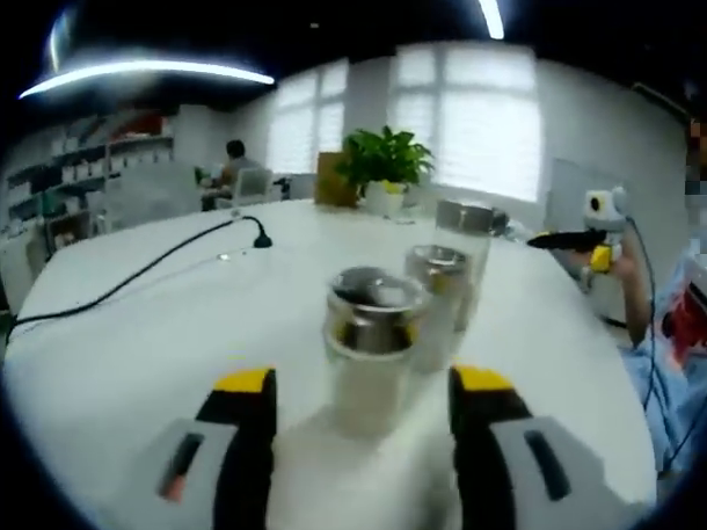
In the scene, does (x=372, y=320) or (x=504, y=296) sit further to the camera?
(x=504, y=296)

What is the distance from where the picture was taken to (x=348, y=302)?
3.53 inches

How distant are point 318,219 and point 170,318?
1.927 feet

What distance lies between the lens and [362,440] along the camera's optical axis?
11.2 centimetres

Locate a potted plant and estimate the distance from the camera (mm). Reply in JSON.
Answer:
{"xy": [384, 168], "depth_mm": 889}

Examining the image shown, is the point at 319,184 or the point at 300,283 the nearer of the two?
the point at 300,283

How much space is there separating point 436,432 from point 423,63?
3.098 metres

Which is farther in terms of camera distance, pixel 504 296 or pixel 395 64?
pixel 395 64

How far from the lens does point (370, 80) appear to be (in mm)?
2377

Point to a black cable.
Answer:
(125,284)

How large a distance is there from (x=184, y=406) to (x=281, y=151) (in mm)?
4101

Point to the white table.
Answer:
(137, 336)

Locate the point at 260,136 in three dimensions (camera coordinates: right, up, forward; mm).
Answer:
(-1737, 2350, 3763)

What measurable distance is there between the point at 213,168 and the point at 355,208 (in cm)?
259.2

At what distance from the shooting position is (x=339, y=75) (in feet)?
8.492

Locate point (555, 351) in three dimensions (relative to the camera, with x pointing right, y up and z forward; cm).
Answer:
(21.1, -9.3, 17.5)

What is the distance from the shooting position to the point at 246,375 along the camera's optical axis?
0.091 metres

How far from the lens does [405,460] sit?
0.098 metres

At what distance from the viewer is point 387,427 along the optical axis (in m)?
0.117

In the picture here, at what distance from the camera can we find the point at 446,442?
10.8 cm
